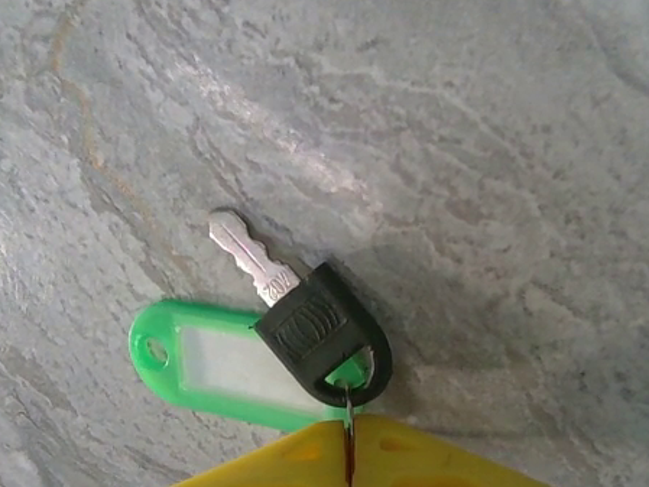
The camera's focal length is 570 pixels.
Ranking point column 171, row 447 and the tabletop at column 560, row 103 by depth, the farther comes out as point column 171, row 447.
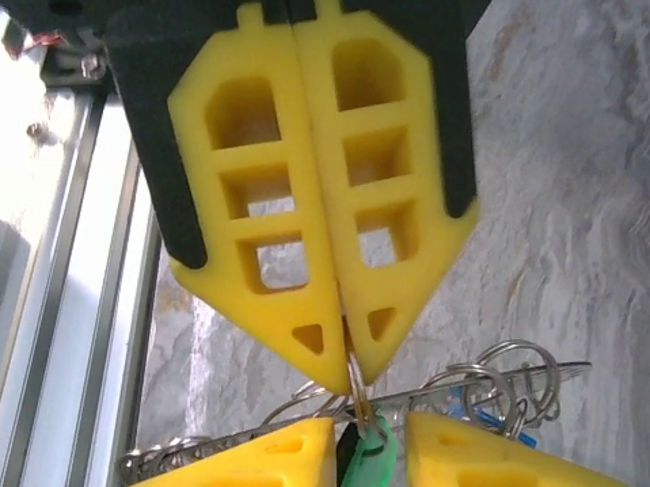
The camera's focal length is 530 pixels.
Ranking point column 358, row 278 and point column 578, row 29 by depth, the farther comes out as point column 578, row 29.
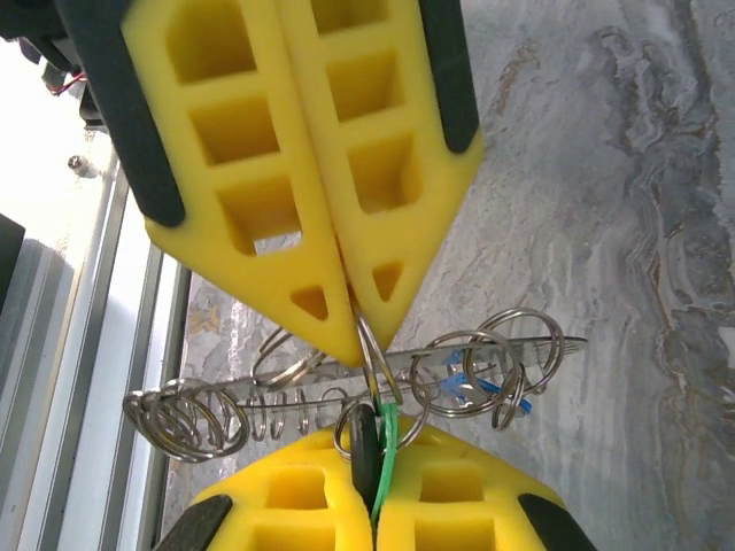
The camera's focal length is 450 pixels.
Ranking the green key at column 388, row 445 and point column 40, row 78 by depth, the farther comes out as point column 40, row 78.
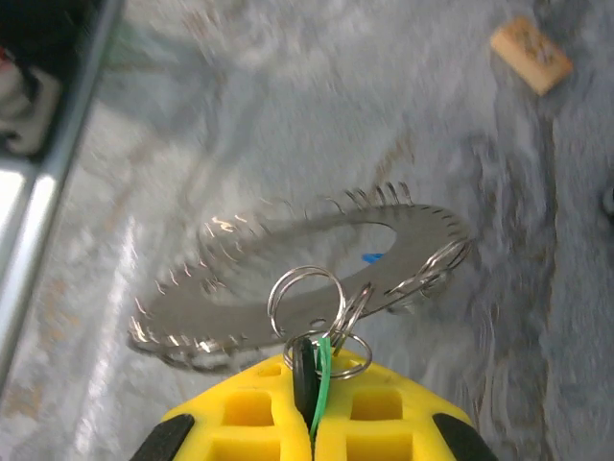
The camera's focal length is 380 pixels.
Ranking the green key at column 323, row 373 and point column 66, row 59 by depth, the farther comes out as point column 66, row 59.
